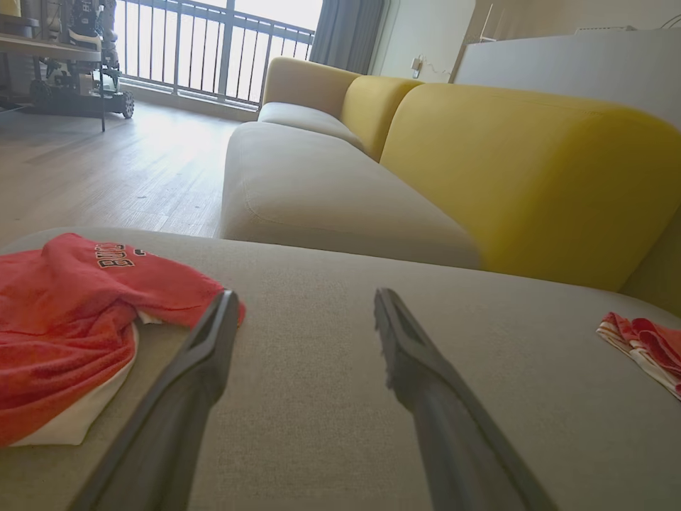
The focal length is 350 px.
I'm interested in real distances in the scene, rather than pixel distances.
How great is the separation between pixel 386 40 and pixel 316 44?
0.69 meters

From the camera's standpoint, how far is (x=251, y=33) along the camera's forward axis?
10.171 feet

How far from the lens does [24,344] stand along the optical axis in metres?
0.19

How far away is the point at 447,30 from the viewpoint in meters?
1.89

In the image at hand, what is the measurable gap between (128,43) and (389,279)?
370.1 cm

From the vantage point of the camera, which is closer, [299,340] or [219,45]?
[299,340]

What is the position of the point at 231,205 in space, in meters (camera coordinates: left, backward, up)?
(0.233, -0.727, 0.106)

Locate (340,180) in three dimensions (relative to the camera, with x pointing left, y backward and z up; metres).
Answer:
(0.001, -0.909, 0.193)

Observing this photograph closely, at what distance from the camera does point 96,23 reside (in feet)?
6.34

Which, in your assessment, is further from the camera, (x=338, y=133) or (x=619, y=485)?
(x=338, y=133)

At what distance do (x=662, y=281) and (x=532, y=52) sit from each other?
93.5cm

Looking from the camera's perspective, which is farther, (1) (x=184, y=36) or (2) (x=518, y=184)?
(1) (x=184, y=36)

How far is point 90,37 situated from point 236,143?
1734 millimetres

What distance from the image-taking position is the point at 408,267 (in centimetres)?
49.7

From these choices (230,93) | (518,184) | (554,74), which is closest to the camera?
(518,184)

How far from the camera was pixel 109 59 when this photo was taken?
83.47 inches

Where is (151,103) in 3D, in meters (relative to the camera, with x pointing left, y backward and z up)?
(1.711, -2.953, 1.377)

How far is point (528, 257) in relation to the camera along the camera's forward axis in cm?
79.0

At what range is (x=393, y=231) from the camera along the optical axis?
2.400ft

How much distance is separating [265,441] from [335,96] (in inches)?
104.43

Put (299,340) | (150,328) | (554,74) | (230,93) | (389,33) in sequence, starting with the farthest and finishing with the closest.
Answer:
(230,93)
(389,33)
(554,74)
(299,340)
(150,328)

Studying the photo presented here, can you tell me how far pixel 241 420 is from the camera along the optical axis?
0.22 m

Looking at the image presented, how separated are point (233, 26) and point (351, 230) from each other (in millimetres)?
3283
